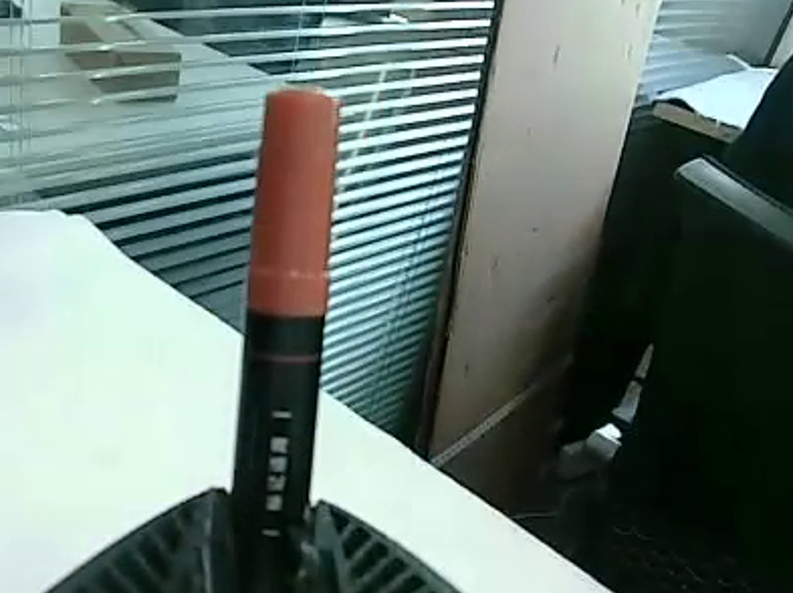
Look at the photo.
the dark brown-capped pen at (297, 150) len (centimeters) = 3.2
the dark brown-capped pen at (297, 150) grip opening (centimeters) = 1.1
